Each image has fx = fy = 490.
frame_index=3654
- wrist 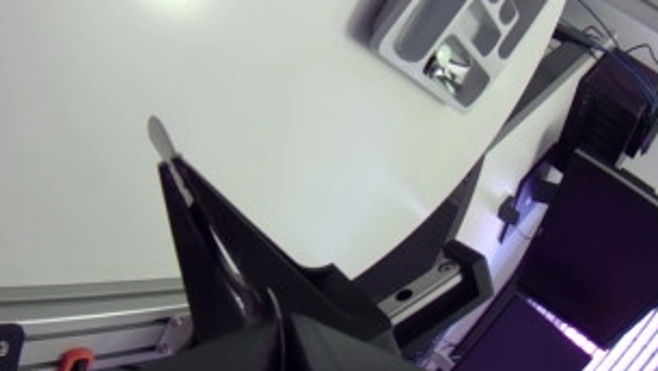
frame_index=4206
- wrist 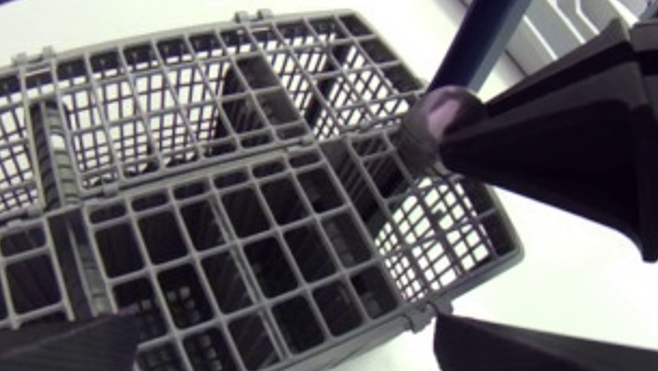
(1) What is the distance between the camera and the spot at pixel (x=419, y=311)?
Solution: 16.0 centimeters
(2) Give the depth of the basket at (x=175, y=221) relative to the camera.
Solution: 15.2 centimeters
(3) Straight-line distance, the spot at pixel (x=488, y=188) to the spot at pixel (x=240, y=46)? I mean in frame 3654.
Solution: 86.5 centimeters
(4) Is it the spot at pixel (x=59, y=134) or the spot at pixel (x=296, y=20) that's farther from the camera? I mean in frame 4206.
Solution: the spot at pixel (x=296, y=20)
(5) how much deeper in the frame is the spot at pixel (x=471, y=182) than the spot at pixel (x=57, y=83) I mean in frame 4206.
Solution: 3.5 centimeters
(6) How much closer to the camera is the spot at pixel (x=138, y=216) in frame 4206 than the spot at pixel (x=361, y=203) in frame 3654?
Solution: 52.5 centimeters
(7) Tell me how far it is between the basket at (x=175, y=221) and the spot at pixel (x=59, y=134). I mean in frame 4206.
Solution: 5.5 centimeters
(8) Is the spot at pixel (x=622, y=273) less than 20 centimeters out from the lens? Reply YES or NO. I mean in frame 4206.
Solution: NO
